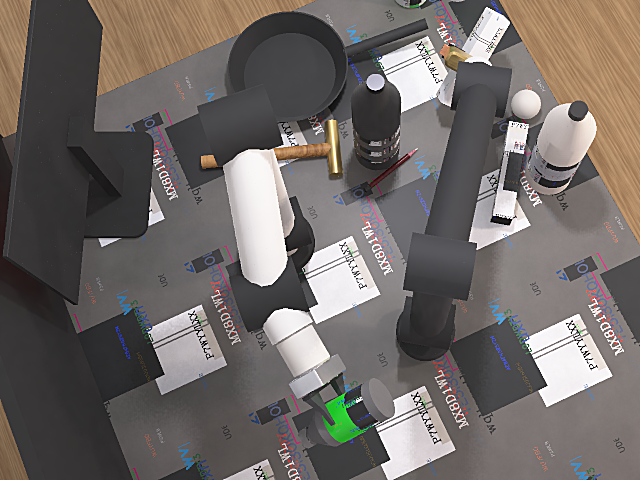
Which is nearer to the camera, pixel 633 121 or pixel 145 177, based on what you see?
pixel 145 177

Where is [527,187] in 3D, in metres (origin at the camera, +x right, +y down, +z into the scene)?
(0.400, -0.101, 1.885)

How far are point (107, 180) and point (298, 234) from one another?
384 millimetres

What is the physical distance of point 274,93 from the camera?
1.967 metres

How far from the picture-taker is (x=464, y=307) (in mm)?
1830

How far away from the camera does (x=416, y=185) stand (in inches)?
74.81

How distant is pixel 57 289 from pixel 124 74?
1298mm

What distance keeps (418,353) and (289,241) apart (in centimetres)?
31.1

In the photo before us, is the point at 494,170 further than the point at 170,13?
No

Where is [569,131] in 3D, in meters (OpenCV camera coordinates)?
(0.414, -0.180, 1.625)

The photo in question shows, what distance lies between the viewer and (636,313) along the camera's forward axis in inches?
71.11

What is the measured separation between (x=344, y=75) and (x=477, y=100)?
1.410 ft

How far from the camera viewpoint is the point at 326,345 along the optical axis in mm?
1827

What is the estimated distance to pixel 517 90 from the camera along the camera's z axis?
194.0cm

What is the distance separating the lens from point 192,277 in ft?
6.163

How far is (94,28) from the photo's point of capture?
1825 millimetres

